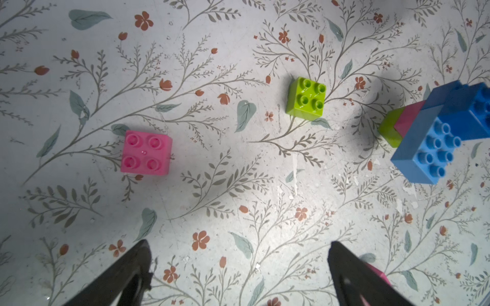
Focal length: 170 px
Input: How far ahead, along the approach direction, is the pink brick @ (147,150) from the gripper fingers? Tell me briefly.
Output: Around 6.2 cm forward.
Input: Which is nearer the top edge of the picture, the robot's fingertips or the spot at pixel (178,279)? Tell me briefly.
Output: The robot's fingertips are closer to the top edge than the spot at pixel (178,279).
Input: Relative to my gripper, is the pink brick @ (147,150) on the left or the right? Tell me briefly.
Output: From what I can see, left.
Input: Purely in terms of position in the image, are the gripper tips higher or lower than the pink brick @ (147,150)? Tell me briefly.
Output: The gripper tips are lower in the image.
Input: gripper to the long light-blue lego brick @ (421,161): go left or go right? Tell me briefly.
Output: Going by the photo, right.
